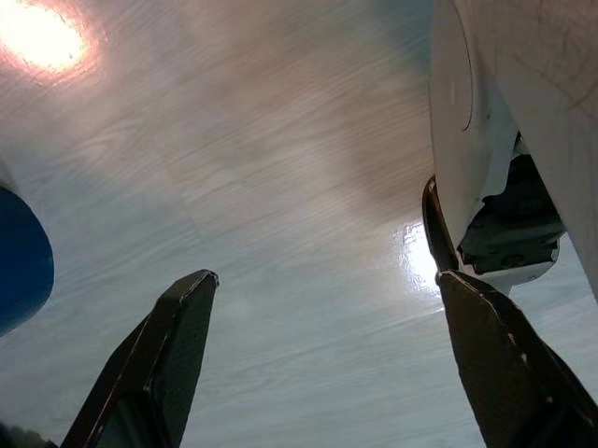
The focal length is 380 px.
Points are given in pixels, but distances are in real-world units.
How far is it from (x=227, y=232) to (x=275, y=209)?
82mm

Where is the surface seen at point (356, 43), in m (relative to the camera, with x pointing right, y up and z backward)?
(0.064, 0.214, -0.449)

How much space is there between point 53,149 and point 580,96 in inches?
25.17

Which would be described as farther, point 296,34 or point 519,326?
point 296,34

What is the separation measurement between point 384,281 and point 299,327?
155mm

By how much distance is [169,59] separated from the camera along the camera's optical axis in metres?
0.492

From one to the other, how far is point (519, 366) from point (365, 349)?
0.558m

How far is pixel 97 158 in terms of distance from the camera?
1.788ft

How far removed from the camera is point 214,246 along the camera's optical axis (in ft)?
1.861

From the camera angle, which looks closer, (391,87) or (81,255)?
(391,87)

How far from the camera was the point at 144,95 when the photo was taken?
50.8cm

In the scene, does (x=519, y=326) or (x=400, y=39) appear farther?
(x=400, y=39)

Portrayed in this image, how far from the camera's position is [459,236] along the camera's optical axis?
0.286 metres

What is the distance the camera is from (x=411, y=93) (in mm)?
456

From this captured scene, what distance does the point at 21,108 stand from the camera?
0.545 meters

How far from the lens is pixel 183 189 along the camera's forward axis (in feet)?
1.777

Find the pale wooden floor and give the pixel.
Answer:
(262, 187)

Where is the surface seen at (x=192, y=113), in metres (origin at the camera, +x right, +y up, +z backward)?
(-0.146, 0.147, -0.507)
